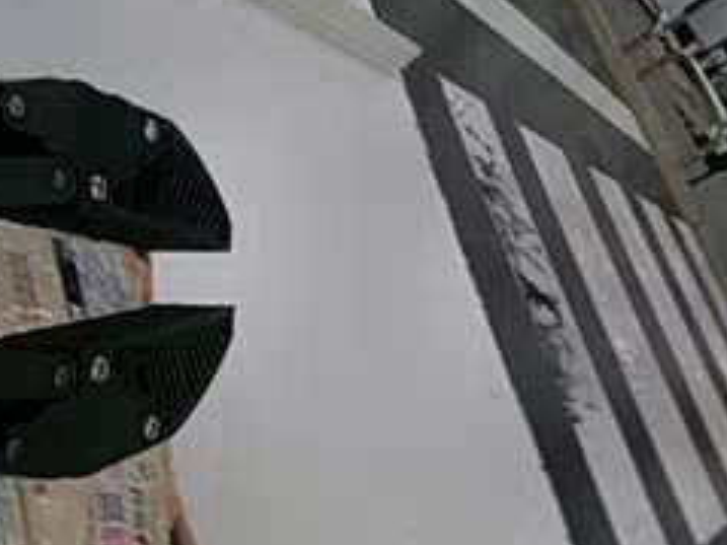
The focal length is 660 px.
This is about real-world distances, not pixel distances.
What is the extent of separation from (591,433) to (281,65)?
2203mm

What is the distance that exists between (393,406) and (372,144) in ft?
0.911

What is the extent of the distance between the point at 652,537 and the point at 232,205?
2.509m

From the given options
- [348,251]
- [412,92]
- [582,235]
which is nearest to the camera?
[348,251]

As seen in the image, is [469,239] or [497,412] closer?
[497,412]

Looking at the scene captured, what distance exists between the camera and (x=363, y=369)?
48.1cm

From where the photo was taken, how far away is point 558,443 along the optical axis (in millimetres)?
2224

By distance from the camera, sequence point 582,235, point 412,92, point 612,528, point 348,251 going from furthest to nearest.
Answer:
point 582,235 > point 412,92 > point 612,528 > point 348,251

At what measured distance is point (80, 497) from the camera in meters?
0.251

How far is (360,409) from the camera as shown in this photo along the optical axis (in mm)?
459

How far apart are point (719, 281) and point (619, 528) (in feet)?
14.333

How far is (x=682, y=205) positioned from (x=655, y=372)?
325.0 centimetres

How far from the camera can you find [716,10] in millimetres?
13980

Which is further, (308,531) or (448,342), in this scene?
(448,342)

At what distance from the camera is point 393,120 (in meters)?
0.706

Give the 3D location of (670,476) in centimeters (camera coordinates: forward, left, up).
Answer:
(278.9, -136.5, -90.9)

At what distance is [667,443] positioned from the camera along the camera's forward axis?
2.950 metres

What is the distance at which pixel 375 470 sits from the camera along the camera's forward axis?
1.445ft

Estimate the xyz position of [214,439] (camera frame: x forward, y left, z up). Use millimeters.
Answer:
(369, 79, -91)

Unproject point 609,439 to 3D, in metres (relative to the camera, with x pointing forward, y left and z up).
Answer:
(2.522, -0.978, -0.666)

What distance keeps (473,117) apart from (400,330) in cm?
268.9

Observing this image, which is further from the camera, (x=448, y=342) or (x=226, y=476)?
(x=448, y=342)

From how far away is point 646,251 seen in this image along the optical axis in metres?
4.308
